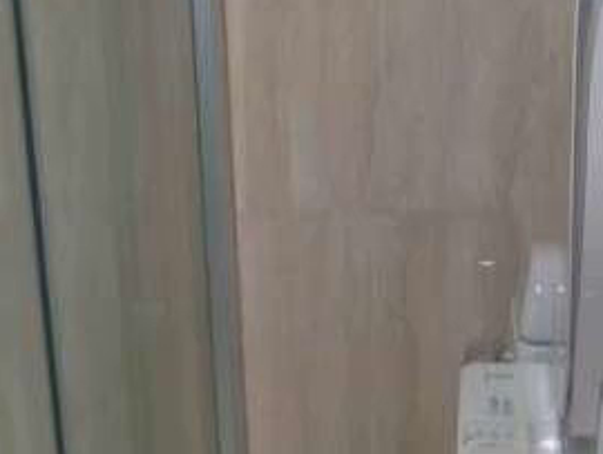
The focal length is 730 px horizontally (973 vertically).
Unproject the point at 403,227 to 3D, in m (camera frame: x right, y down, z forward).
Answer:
(0.136, 0.000, 0.974)

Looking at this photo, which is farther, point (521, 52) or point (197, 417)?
point (197, 417)

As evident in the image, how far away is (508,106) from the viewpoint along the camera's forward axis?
0.919m

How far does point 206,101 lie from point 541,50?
1.457 ft

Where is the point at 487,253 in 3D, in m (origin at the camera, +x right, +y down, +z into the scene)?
(0.246, 0.026, 0.947)

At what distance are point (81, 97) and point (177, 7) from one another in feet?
0.831

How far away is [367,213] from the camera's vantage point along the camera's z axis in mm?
987

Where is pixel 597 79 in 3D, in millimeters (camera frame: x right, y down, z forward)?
(240, -91, 574)

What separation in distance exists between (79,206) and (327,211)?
0.372 m

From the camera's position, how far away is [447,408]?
987mm

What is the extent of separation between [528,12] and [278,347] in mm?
482

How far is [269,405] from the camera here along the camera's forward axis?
105.3 cm

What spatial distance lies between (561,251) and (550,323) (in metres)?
0.074

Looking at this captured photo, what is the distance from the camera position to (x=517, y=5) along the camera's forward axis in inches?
35.70

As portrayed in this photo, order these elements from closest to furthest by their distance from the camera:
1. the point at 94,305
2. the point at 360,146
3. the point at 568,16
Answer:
the point at 94,305, the point at 568,16, the point at 360,146

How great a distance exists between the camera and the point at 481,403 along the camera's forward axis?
0.707 m

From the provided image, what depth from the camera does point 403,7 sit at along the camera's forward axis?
3.100 feet

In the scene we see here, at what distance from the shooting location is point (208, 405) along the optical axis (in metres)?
1.037

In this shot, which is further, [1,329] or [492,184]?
[492,184]

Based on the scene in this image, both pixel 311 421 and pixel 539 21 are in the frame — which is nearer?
pixel 539 21

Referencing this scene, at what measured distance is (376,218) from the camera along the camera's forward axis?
984 mm

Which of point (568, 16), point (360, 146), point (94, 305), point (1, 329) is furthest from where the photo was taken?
point (360, 146)

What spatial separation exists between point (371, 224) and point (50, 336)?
0.466 m
